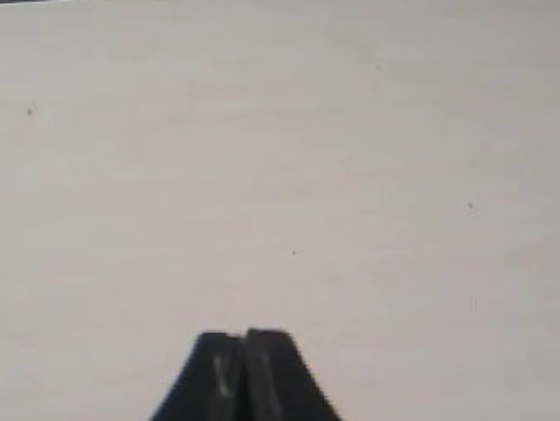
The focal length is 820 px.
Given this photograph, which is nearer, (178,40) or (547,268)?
(547,268)

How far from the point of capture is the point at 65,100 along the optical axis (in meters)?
0.523

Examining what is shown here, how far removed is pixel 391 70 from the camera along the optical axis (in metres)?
0.549

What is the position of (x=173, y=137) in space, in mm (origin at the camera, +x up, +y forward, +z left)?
(44, 486, 64)

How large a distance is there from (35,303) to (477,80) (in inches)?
12.41

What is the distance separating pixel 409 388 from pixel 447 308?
0.051 meters

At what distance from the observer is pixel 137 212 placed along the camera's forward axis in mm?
430

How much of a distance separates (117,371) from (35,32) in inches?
13.64

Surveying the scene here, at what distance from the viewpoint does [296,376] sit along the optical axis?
3.99 inches

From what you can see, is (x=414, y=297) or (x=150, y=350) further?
(x=414, y=297)

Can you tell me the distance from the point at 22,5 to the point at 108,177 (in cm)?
26.0

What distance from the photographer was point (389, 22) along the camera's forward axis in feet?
1.990

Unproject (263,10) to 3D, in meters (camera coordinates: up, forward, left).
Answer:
(0.154, 0.626, 0.013)

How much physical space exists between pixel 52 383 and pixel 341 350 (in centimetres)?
12.2

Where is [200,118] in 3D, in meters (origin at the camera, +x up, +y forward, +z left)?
(0.057, 0.503, 0.049)

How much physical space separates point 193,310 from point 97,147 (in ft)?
0.496

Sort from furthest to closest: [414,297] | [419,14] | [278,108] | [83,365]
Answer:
1. [419,14]
2. [278,108]
3. [414,297]
4. [83,365]

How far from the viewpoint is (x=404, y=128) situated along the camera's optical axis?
19.35 inches

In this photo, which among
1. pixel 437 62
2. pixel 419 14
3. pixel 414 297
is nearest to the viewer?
pixel 414 297

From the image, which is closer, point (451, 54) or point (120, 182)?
point (120, 182)

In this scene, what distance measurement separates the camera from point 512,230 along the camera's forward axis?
1.364ft

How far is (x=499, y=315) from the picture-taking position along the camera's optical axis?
37.0 centimetres

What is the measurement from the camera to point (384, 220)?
42.3 cm
